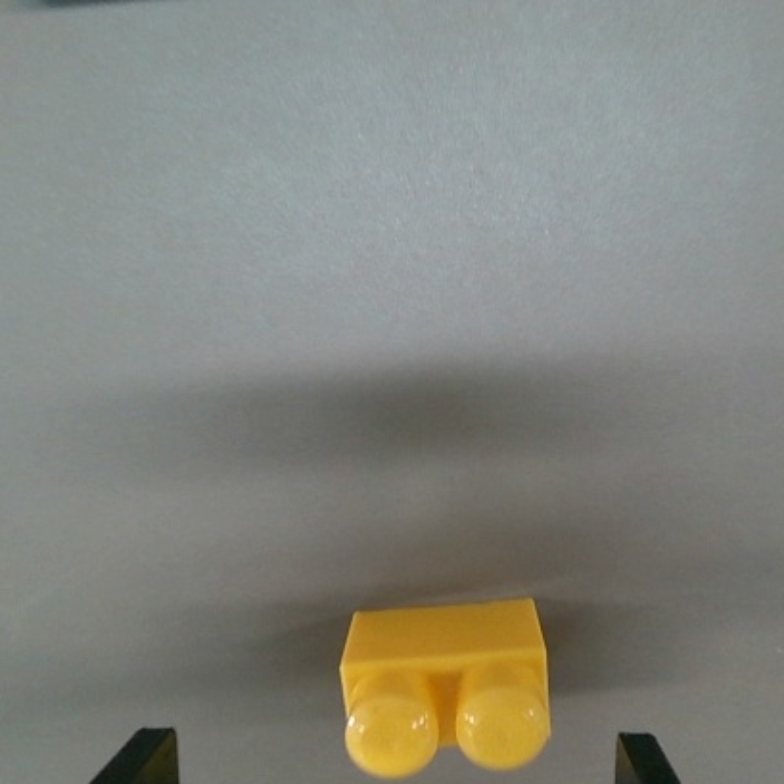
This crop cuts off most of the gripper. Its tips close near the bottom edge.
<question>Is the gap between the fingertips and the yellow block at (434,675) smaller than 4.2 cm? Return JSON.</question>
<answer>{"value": false}</answer>
